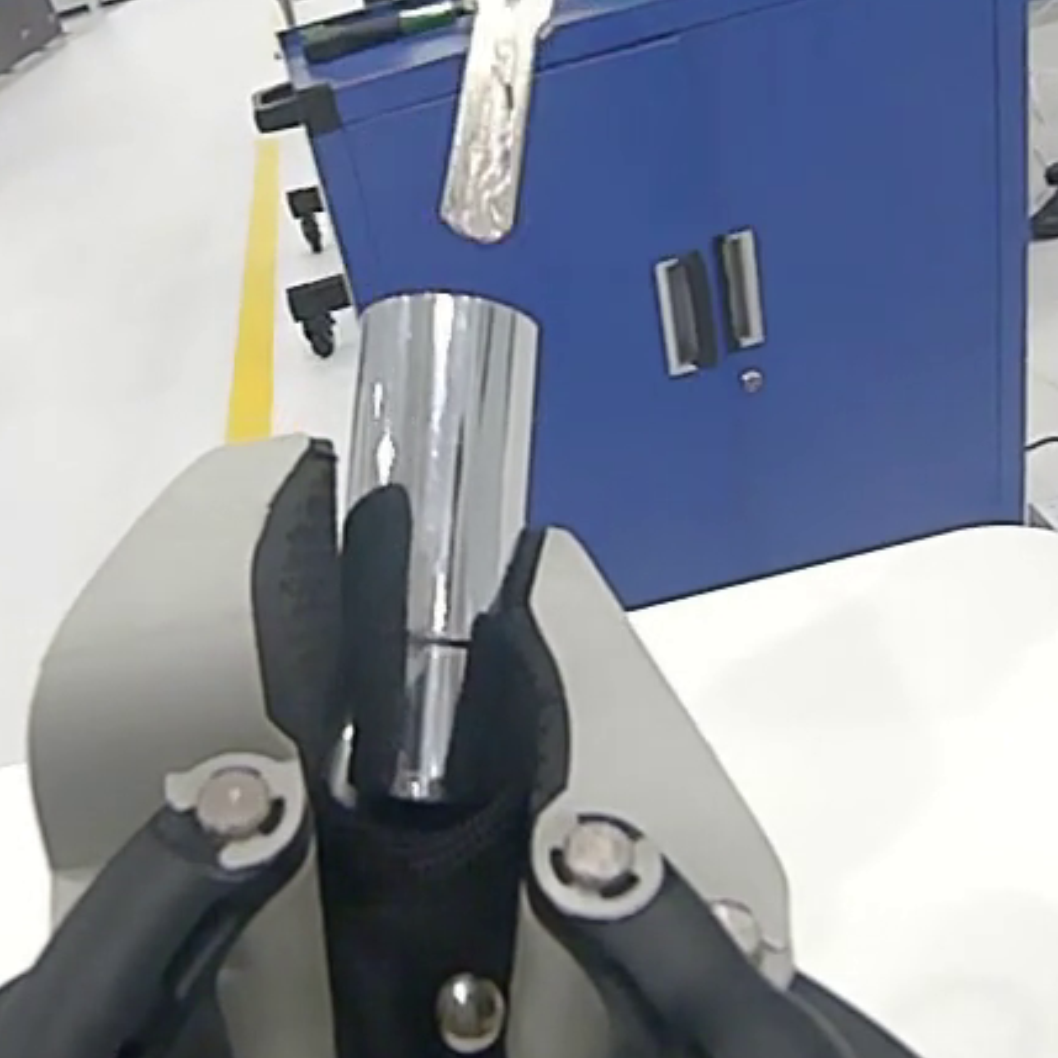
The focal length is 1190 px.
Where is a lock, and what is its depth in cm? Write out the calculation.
Position in the image: (445, 472)
Endpoints: (415, 788), (448, 293)
Apparent size = √((448 − 415)² + (788 − 293)²) = 496 px
True size ≈ 5.1 cm
Distance from the camera = focal length × true size ÷ apparent size = 1190 × 5.1 ÷ 496 = 12.2 cm
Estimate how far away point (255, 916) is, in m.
0.086
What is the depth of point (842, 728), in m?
0.481
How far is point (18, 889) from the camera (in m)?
0.527
